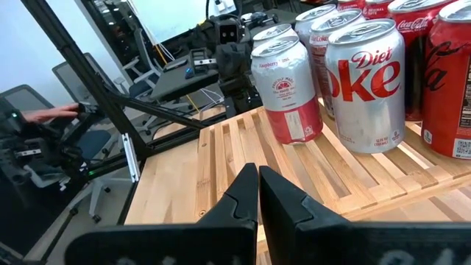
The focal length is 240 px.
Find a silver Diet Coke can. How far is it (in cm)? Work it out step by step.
Position in the image: (280, 30)
Edges: (253, 40), (292, 28)
Size in pixels = √((292 - 253)² + (40 - 28)²) = 41 px
True size ≈ 5.2 cm
Depth = focal length · true size / size in pixels = 240 · 5.2 / 41 = 30.4 cm
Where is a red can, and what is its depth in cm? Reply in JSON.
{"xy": [447, 78], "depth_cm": 17.6}
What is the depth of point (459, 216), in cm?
33.1
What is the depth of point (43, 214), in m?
2.133
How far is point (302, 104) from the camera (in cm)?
26.8
